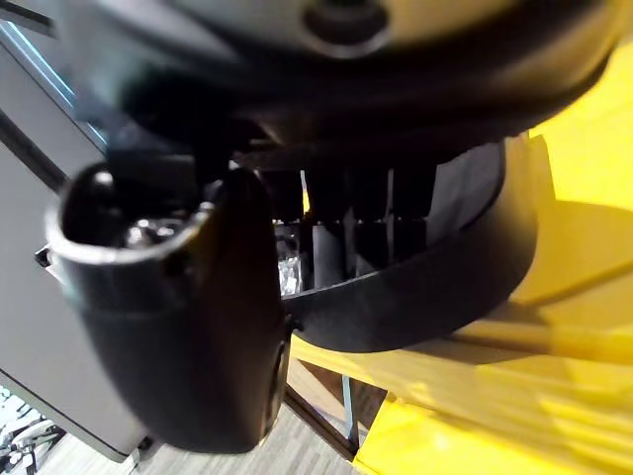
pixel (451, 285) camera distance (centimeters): 9.6
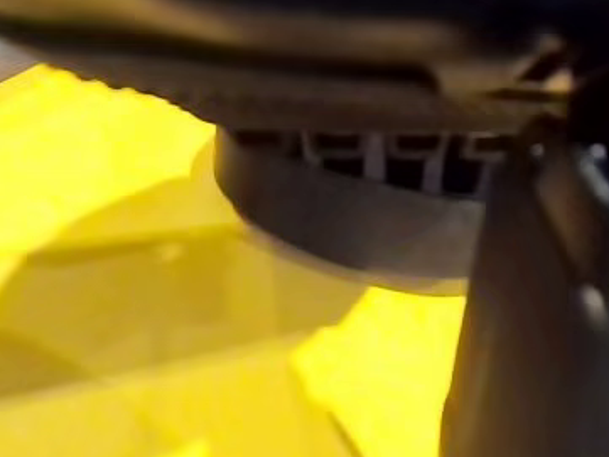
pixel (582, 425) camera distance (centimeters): 4.7
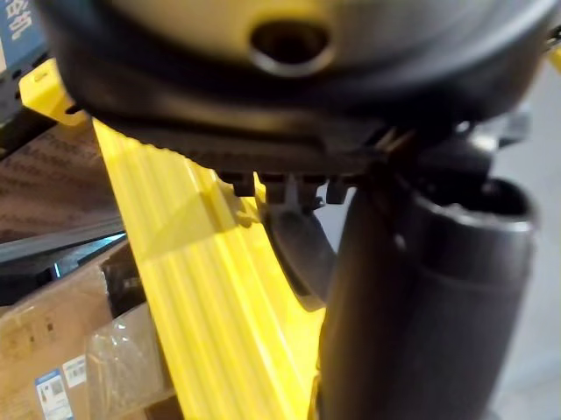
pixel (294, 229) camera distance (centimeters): 17.8
